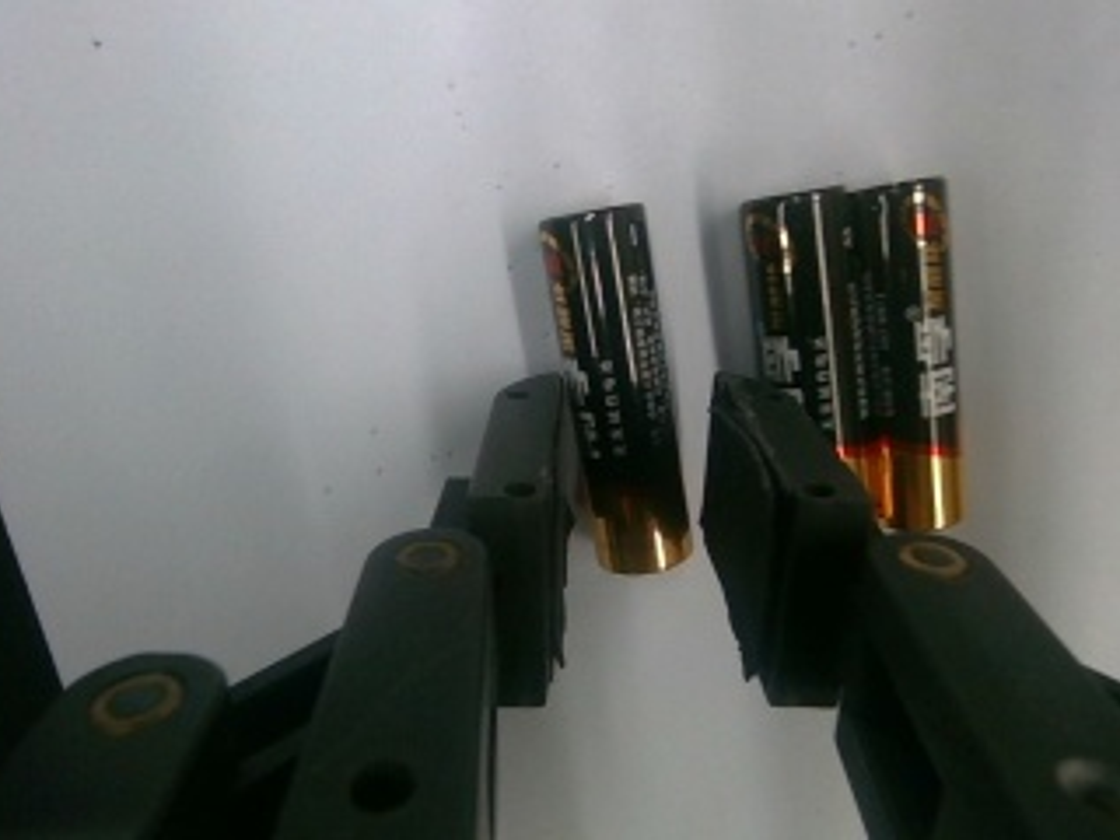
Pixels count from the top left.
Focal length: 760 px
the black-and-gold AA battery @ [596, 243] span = 2in
